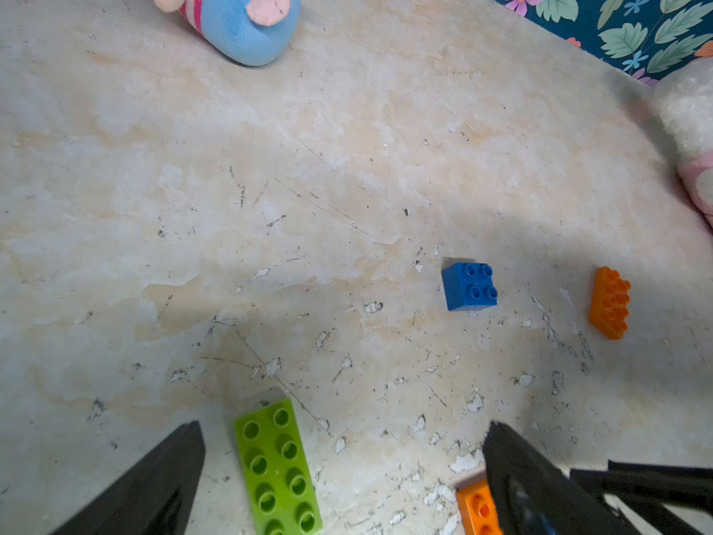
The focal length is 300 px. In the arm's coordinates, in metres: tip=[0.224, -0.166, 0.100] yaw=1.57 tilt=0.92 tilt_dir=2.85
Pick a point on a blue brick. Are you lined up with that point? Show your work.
Blue brick: at (468, 285)
Spot straight below the gripper: (296, 423)
Offset right in the image ≈ 0.122 m
Offset up in the image ≈ 0.085 m
Image right, in the arm's axes = (cos(yaw), sin(yaw)) = (cos(1.57), sin(1.57)) = (0.001, 1.000)
Image up, in the arm's axes = (-sin(yaw), cos(yaw)) = (-1.000, 0.001)
Move = offset right × image right + offset up × image up = 0.122 × (0.001, 1.000) + 0.085 × (-1.000, 0.001) = (-0.085, 0.122) m
Target = tip + move = (0.224, -0.166) + (-0.085, 0.122) = (0.139, -0.044) m
Length of the move = √((-0.085)² + 0.122²) = 0.149 m
Lined up (within 0.02 m)? 0.149 ≥ 0.02, so no
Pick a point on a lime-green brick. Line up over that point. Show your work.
Lime-green brick: at (281, 491)
Spot straight below the gripper: (296, 423)
Offset right in the image ≈ -0.006 m
Offset up in the image ≈ -0.030 m
Image right, in the arm's axes = (cos(yaw), sin(yaw)) = (cos(1.57), sin(1.57)) = (0.001, 1.000)
Image up, in the arm's axes = (-sin(yaw), cos(yaw)) = (-1.000, 0.001)
Move = offset right × image right + offset up × image up = -0.006 × (0.001, 1.000) + (-0.030) × (-1.000, 0.001) = (0.030, -0.006) m
Target = tip + move = (0.224, -0.166) + (0.030, -0.006) = (0.254, -0.172) m
Length of the move = √(0.030² + (-0.006)²) = 0.031 m
Lined up to begin with (within 0.02 m)? 0.031 ≥ 0.02, so no
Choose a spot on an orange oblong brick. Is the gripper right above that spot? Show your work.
Orange oblong brick: at (608, 313)
Spot straight below the gripper: (296, 423)
Offset right in the image ≈ 0.288 m
Offset up in the image ≈ 0.080 m
Image right, in the arm's axes = (cos(yaw), sin(yaw)) = (cos(1.57), sin(1.57)) = (0.001, 1.000)
Image up, in the arm's axes = (-sin(yaw), cos(yaw)) = (-1.000, 0.001)
Move = offset right × image right + offset up × image up = 0.288 × (0.001, 1.000) + 0.080 × (-1.000, 0.001) = (-0.080, 0.288) m
Target = tip + move = (0.224, -0.166) + (-0.080, 0.288) = (0.144, 0.122) m
Length of the move = √((-0.080)² + 0.288²) = 0.299 m
Lined up (within 0.02 m)? 0.299 ≥ 0.02, so no
